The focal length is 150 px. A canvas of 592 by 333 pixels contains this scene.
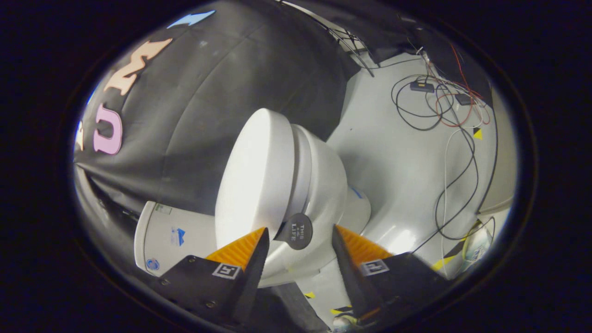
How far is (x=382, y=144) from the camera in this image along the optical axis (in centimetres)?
56.6

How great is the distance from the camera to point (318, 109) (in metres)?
0.724

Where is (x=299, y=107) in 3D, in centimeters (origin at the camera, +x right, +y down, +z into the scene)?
(-0.6, -36.2, 67.4)

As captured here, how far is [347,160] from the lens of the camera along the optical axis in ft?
2.274

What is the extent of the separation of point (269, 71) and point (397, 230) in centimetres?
87.2

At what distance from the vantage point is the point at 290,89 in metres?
0.603

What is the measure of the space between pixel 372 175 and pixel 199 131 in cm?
77.8

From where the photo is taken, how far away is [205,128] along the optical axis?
55.5cm

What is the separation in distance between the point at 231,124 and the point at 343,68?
790 mm

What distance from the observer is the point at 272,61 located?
1.589 ft

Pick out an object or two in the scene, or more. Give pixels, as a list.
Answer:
- seat [300,171]

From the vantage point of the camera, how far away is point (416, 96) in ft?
1.448

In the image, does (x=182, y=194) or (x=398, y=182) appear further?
(x=182, y=194)

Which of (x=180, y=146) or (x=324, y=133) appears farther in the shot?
(x=324, y=133)

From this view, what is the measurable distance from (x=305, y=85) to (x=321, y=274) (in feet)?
3.222

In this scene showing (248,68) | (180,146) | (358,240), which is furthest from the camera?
(180,146)

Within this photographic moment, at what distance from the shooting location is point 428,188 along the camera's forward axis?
0.366 metres

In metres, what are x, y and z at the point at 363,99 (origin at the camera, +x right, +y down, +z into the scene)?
(0.358, -0.478, 0.714)
